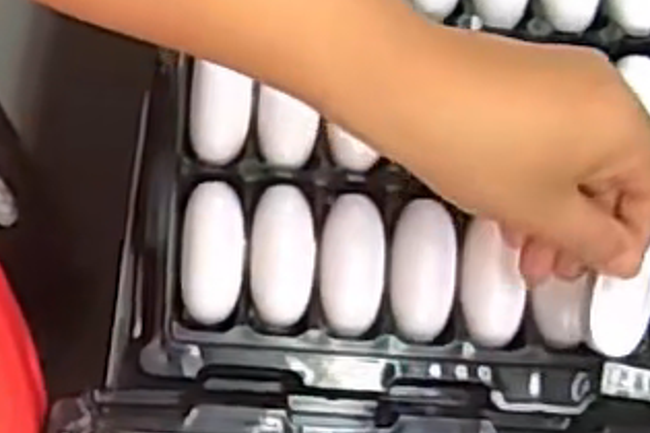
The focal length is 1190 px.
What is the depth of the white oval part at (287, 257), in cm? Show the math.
Opposite edges: (287, 185), (278, 330)
True span ≈ 6.4 cm
Span in the image = √((287 - 278)² + (330 - 185)²) = 145 px
Depth = focal length · true span / span in the image = 1190 · 6.4 / 145 = 52.5 cm
